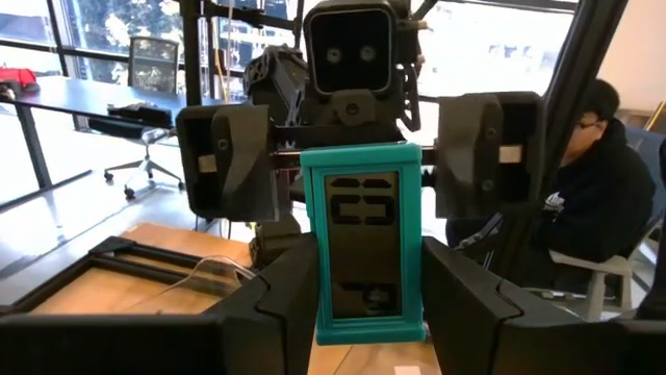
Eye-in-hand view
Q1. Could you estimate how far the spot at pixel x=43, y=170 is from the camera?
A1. Approximately 250.7 cm.

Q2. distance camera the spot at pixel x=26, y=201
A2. I'd say 239.0 cm.

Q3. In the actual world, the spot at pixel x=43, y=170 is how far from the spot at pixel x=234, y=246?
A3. They're about 264.7 cm apart.

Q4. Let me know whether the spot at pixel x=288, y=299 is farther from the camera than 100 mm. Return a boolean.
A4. False

